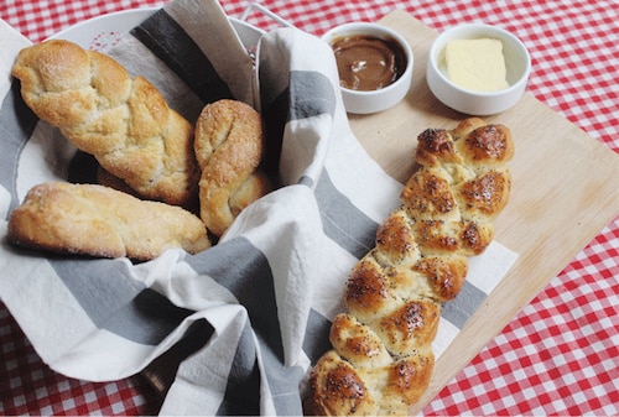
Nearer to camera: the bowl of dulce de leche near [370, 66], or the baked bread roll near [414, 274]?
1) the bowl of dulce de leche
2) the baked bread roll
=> 2) the baked bread roll
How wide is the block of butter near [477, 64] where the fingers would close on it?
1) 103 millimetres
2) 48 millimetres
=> 2) 48 millimetres
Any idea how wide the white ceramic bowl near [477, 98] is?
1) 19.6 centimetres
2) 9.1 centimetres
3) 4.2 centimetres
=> 2) 9.1 centimetres
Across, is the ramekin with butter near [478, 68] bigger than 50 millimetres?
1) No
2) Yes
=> 2) Yes
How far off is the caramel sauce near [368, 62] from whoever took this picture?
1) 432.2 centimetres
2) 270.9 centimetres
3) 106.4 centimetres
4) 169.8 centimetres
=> 3) 106.4 centimetres
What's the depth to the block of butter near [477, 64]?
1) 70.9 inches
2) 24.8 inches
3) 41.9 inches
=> 3) 41.9 inches
